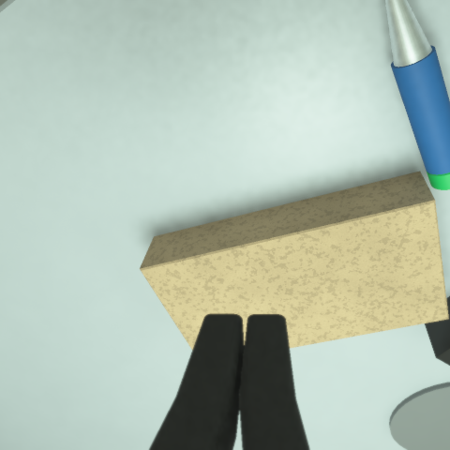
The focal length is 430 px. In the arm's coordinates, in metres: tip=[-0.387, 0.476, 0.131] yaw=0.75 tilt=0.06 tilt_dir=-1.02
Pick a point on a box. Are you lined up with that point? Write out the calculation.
Box: pixel (310, 264)
Where the gripper would land: (269, 130)
Gap right in the image ≈ 0.021 m
Gap up in the image ≈ -0.059 m
Image right, in the arm's axes = (cos(yaw), sin(yaw)) = (cos(0.75), sin(0.75)) = (0.732, 0.682)
Image up, in the arm's axes = (-sin(yaw), cos(yaw)) = (-0.682, 0.732)
Move = gap right × image right + gap up × image up = 0.021 × (0.732, 0.682) + (-0.059) × (-0.682, 0.732) = (0.056, -0.029) m
New position = tip + move = (-0.387, 0.476) + (0.056, -0.029) = (-0.331, 0.447) m
Length of the move = √(0.056² + (-0.029)²) = 0.063 m
Lined up (within 0.02 m)? 0.063 ≥ 0.02, so no
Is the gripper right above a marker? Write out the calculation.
Marker: pixel (426, 98)
Where the gripper would land: (269, 130)
Gap right in the image ≈ 0.066 m
Gap up in the image ≈ 0.023 m
Image right, in the arm's axes = (cos(yaw), sin(yaw)) = (cos(0.75), sin(0.75)) = (0.732, 0.682)
Image up, in the arm's axes = (-sin(yaw), cos(yaw)) = (-0.682, 0.732)
Move = gap right × image right + gap up × image up = 0.066 × (0.732, 0.682) + 0.023 × (-0.682, 0.732) = (0.033, 0.062) m
New position = tip + move = (-0.387, 0.476) + (0.033, 0.062) = (-0.354, 0.538) m
Length of the move = √(0.033² + 0.062²) = 0.070 m
Lined up (within 0.02 m)? 0.070 ≥ 0.02, so no
